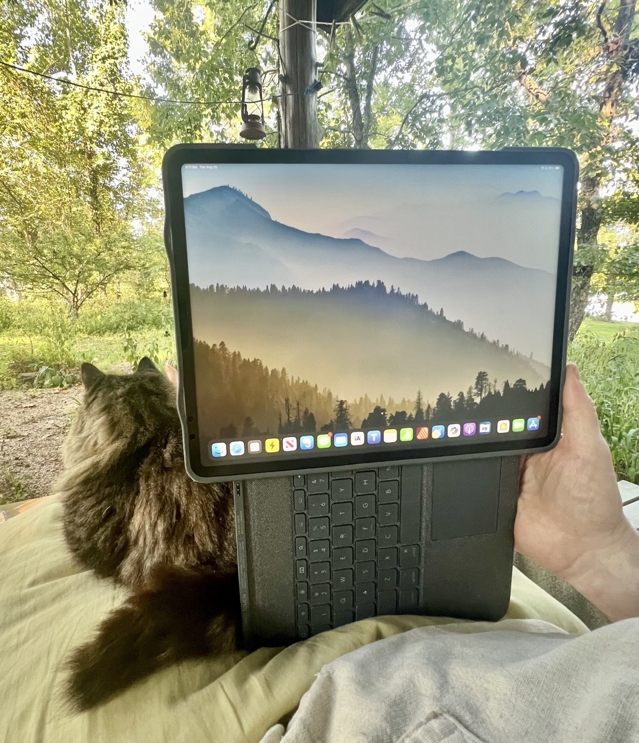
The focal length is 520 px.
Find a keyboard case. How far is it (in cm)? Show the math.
Pixel: (438, 532)
Endpoints: (239, 567), (513, 523)
Apparent size = sqrt((513 - 239)^2 + (567 - 523)^2) = 278 px
Actual size ≈ 24.1 cm
Depth = focal length * actual size / apparent size = 520 * 24.1 / 278 = 45.1 cm
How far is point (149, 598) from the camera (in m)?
0.444
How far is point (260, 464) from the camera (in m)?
0.413
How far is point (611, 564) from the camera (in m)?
0.473
